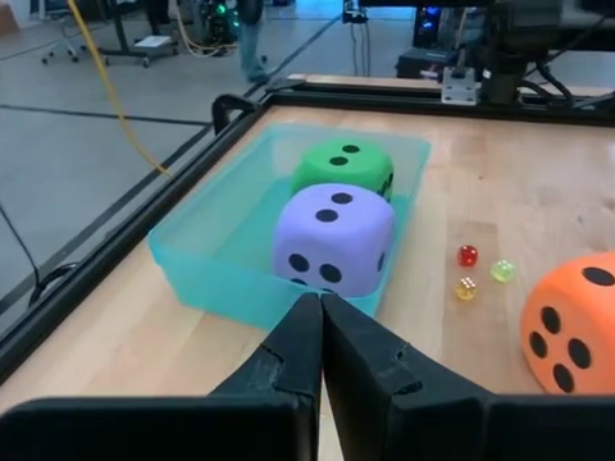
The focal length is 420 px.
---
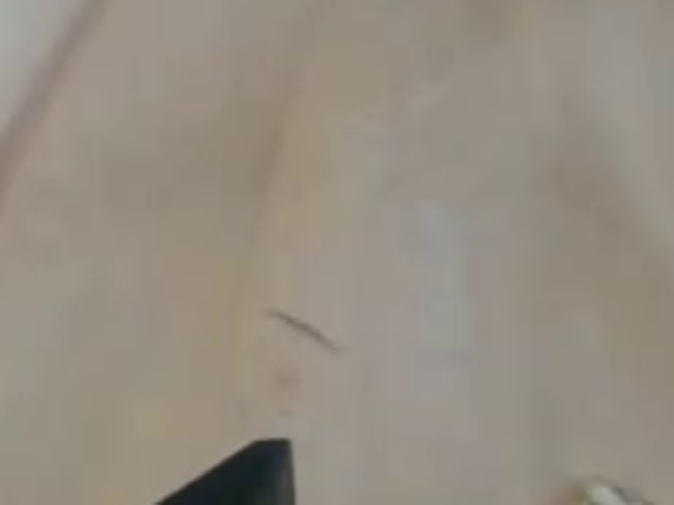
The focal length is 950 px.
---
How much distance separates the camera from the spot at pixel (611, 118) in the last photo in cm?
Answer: around 19.1cm
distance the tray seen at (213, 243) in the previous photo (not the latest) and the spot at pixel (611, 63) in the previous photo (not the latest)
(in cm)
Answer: around 90.1cm
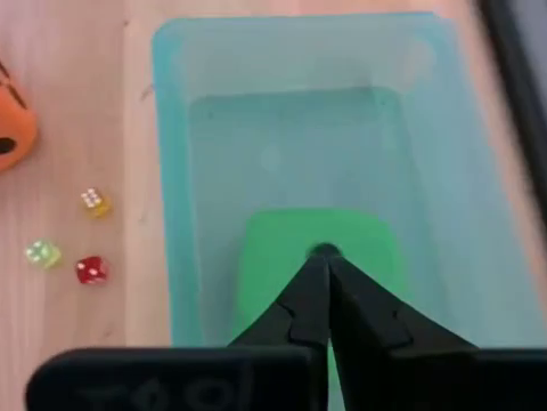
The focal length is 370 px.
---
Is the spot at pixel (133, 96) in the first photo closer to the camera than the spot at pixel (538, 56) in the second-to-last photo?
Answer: no
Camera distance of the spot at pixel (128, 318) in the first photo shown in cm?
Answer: around 33.5cm
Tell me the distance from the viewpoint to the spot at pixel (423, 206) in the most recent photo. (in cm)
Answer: around 25.8cm
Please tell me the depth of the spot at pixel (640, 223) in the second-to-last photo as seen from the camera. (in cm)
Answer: around 16.6cm
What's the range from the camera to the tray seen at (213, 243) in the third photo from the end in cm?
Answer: around 39.7cm
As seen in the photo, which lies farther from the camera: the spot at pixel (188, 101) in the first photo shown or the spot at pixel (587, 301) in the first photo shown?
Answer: the spot at pixel (188, 101) in the first photo shown
